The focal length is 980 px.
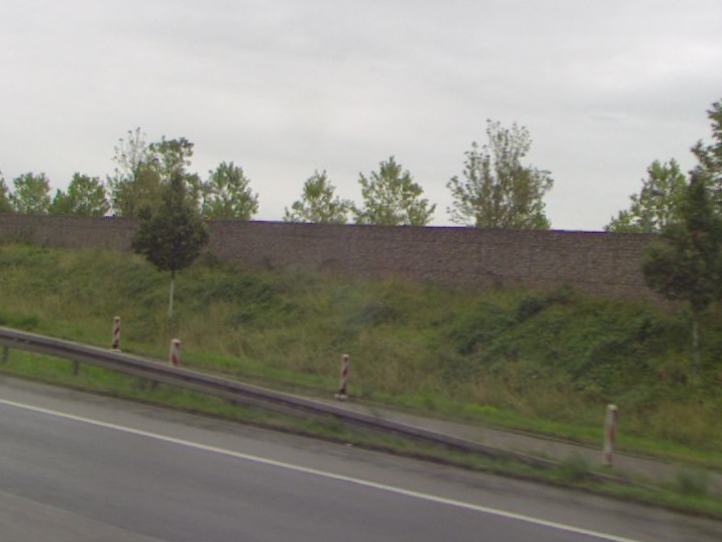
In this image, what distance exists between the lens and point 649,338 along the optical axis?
88.1 feet

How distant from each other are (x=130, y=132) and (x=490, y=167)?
21551 mm

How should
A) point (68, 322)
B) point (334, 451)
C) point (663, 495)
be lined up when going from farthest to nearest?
1. point (68, 322)
2. point (334, 451)
3. point (663, 495)

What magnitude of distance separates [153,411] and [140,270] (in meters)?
29.3

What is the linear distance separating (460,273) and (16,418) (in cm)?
2330

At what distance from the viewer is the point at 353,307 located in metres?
34.1

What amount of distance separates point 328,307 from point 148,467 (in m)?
25.4

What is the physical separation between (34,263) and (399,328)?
23212mm

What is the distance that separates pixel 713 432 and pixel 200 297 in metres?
22.3

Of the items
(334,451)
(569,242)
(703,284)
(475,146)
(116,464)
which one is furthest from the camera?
(475,146)

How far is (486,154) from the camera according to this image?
3559 centimetres

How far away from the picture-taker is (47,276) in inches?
1768

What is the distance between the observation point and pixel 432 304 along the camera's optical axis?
3272cm

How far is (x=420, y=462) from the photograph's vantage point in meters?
12.9

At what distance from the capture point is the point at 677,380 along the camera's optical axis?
2450 cm

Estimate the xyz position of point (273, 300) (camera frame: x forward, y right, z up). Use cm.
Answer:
(3661, -325, -108)

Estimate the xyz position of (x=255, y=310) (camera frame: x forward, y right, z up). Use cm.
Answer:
(3600, -391, -141)

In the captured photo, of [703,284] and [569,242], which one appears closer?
[703,284]

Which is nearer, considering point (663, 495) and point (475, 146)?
point (663, 495)

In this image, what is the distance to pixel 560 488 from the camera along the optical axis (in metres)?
12.1

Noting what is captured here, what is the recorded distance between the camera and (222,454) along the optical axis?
11.0 metres

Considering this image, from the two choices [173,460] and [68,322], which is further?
[68,322]

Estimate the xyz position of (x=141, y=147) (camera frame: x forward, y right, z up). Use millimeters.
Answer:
(50417, -11270, 6032)
